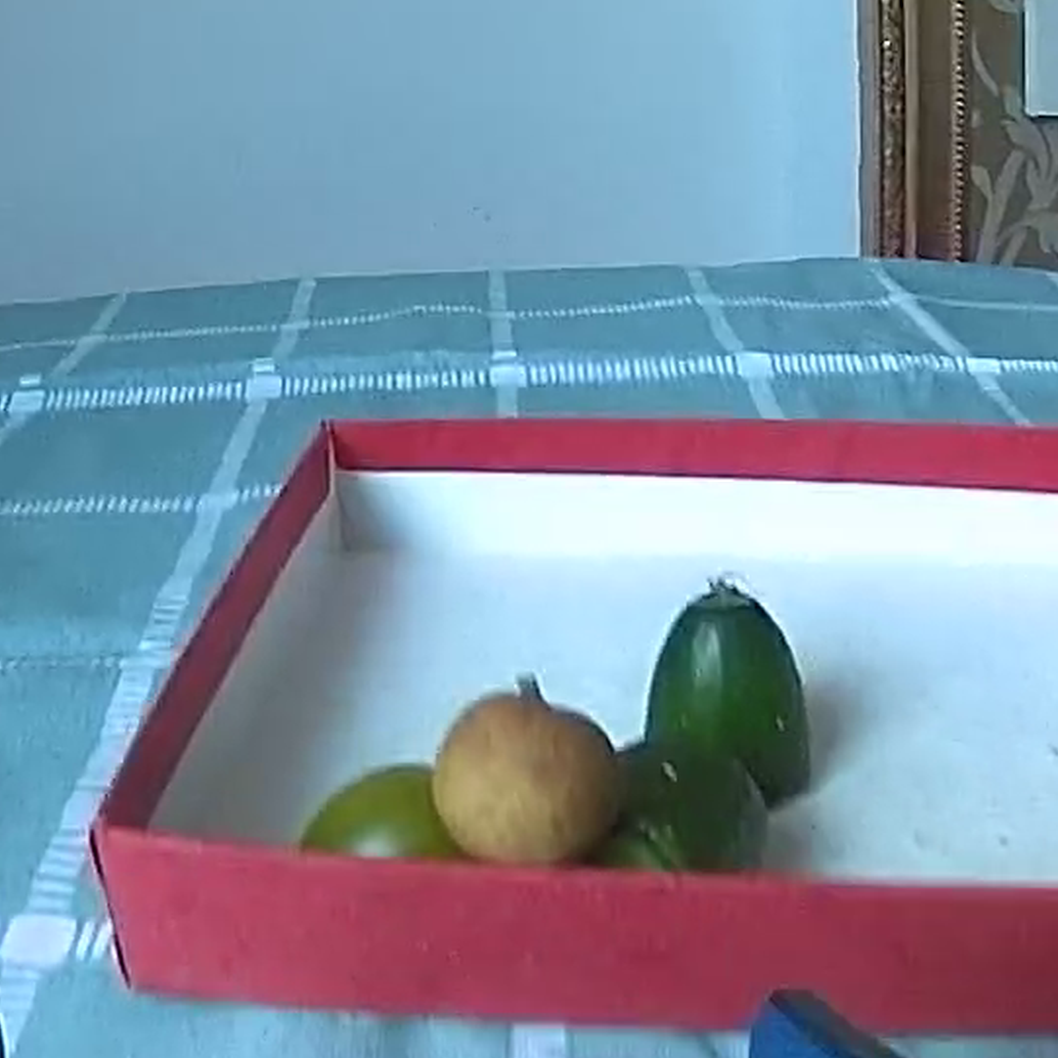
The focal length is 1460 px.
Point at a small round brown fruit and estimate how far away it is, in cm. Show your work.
Pixel: (523, 781)
Edges: (447, 731), (605, 836)
Apparent span = sqrt((605 - 447)**2 + (836 - 731)**2) = 190 px
Physical span ~ 2.7 cm
Distance = focal length * physical span / apparent span = 1460 * 2.7 / 190 = 20.7 cm
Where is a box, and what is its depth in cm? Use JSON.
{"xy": [1012, 622], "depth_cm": 32.1}
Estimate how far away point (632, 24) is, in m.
0.826
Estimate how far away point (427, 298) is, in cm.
63.9
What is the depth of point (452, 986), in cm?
21.9
